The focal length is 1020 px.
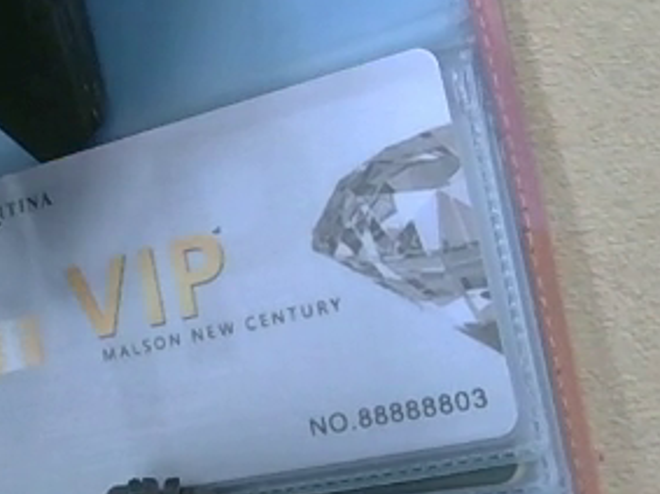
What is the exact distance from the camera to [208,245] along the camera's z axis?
0.491ft

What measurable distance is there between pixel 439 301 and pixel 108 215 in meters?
0.052

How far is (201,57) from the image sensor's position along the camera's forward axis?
0.155 m

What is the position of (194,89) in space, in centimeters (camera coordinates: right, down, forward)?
(-2.1, -2.4, 15.5)

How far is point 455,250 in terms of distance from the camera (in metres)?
0.141

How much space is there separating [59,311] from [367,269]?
0.161 ft

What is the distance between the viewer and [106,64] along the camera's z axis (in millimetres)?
159

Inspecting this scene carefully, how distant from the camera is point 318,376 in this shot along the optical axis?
145 mm

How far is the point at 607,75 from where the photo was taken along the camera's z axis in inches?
6.09

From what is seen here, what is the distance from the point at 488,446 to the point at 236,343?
0.038 m

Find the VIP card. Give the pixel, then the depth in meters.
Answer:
[222,329], 0.149 meters

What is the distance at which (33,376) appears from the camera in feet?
0.512

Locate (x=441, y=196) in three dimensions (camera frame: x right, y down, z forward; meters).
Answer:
(0.015, -0.007, 0.142)

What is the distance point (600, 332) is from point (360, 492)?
1.67 inches

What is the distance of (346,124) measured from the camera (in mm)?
146
